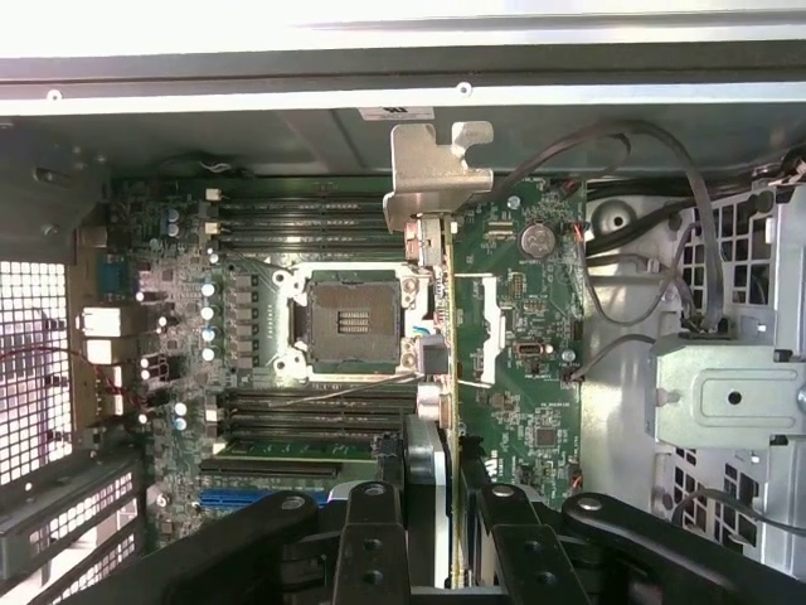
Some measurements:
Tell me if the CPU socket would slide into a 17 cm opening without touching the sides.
Yes.
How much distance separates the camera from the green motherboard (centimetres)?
30.8
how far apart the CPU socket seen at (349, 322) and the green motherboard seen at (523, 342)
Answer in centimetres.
10.9
